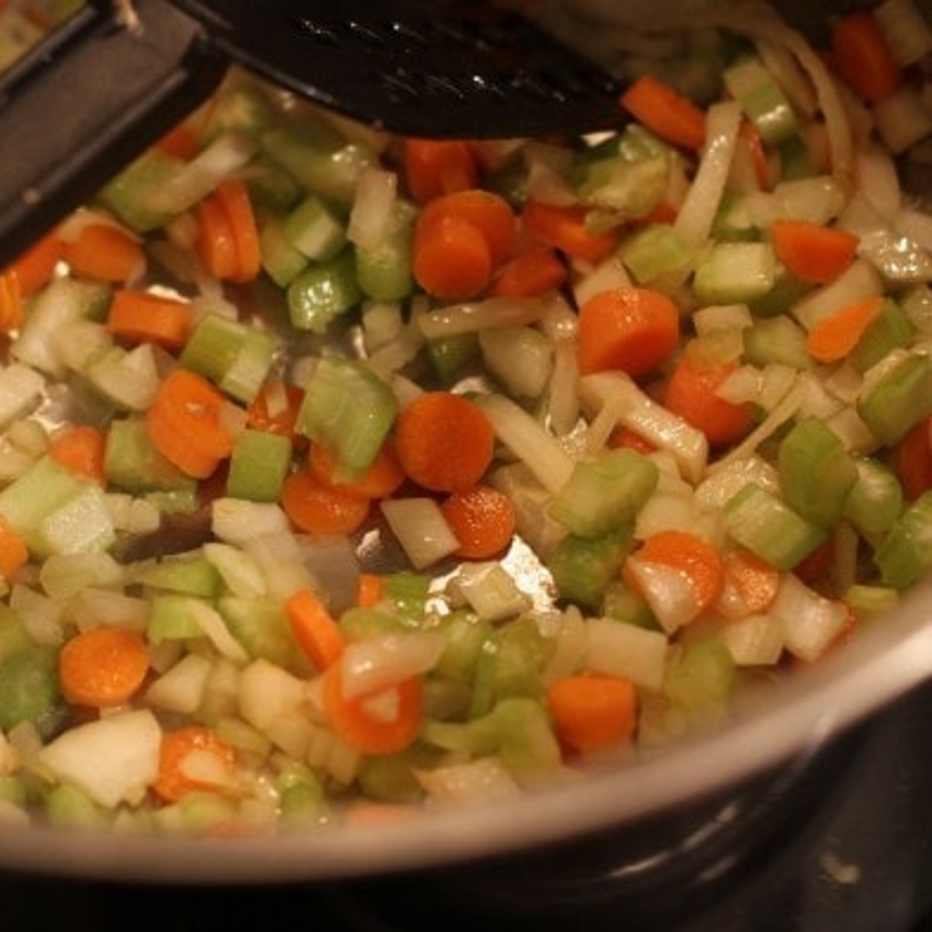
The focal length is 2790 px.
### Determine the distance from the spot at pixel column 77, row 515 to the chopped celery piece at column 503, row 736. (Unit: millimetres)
91mm

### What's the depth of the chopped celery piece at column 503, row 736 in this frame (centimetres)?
46.1cm

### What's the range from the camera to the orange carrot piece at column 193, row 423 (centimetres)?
50.8cm

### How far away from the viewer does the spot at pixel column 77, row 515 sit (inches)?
19.8in

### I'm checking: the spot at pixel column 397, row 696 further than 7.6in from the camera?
yes

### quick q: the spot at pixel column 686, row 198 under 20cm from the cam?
no

